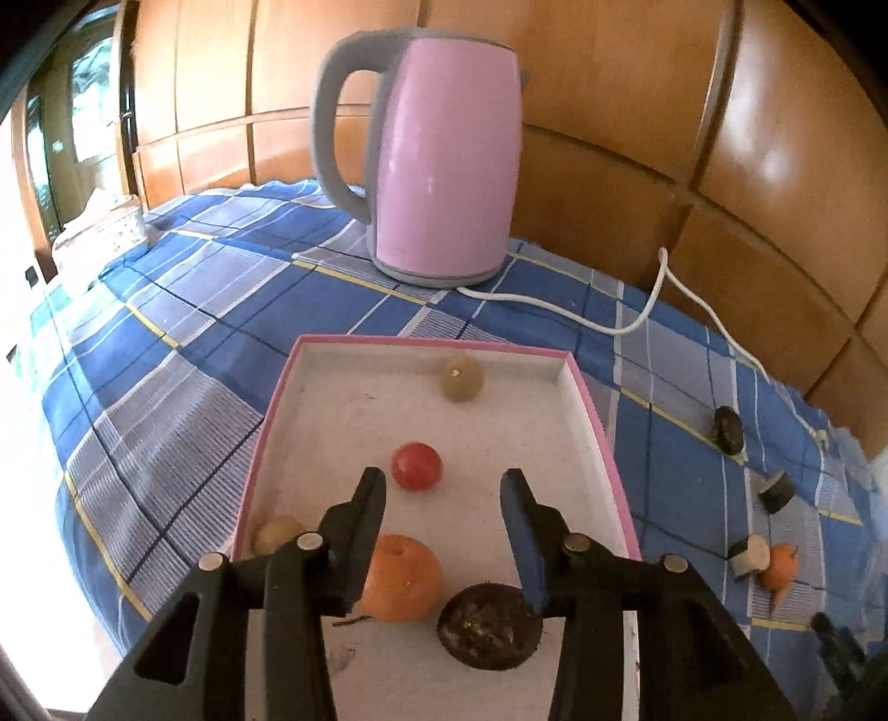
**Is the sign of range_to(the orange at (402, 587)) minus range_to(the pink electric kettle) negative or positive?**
negative

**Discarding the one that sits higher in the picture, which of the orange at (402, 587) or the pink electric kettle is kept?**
the orange

